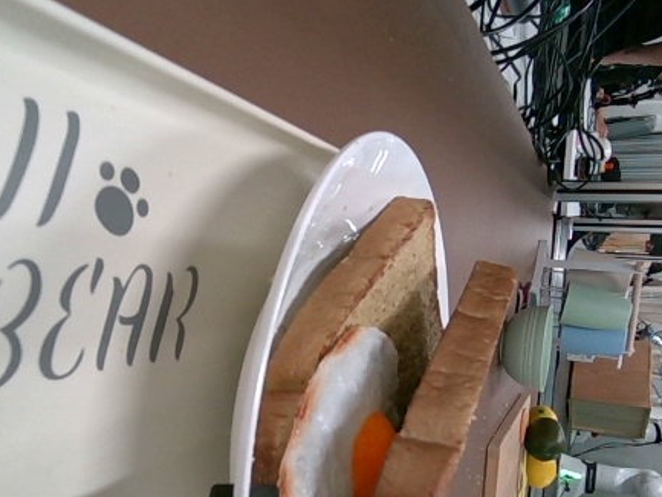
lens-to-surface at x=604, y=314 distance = 110cm.
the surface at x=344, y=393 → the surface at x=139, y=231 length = 8cm.
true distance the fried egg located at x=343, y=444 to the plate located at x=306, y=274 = 7cm.
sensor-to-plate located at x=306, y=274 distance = 22cm.
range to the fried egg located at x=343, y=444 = 18cm.
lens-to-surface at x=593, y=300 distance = 111cm.
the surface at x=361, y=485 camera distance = 18cm.
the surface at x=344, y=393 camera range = 19cm.
